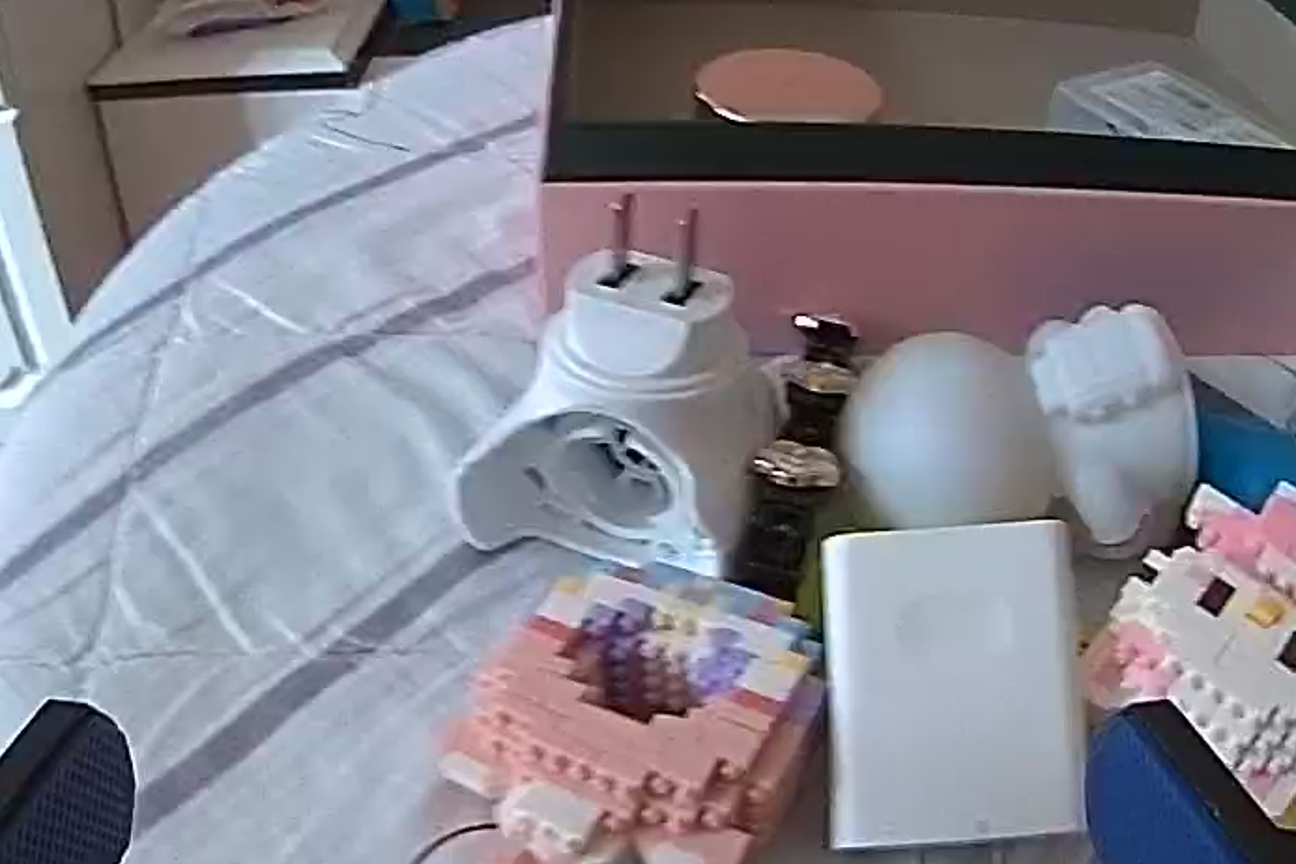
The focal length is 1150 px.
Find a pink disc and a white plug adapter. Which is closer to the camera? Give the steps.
Pink disc: at (793, 81), depth ≈ 26.5 cm
White plug adapter: at (616, 421), depth ≈ 20.1 cm
Depths: 20.1 < 26.5
Answer: white plug adapter
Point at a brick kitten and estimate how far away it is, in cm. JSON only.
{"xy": [1265, 623], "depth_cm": 15.1}
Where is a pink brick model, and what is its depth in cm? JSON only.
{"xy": [636, 730], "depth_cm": 16.2}
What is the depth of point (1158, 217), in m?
0.248
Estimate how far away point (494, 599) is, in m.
0.210
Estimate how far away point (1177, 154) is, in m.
0.242
